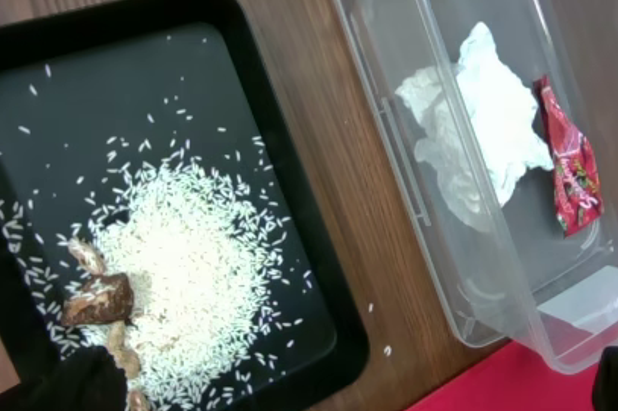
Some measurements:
- Compute the x-y correction (tool frame, no approach) needed to point the gripper at the black tray located at 151,53. Use cm. Reply in plain English.
- Before approaching the black tray located at 151,53, the arm must first move 13.6 cm left and 1.6 cm up.
- How much further along its pointing direction must the tool tip go to reach the level of the black tray located at 151,53, in cm? Reply in plain English.
- The forward offset of the black tray located at 151,53 from the gripper's fingertips along the gripper's axis is 25.8 cm.
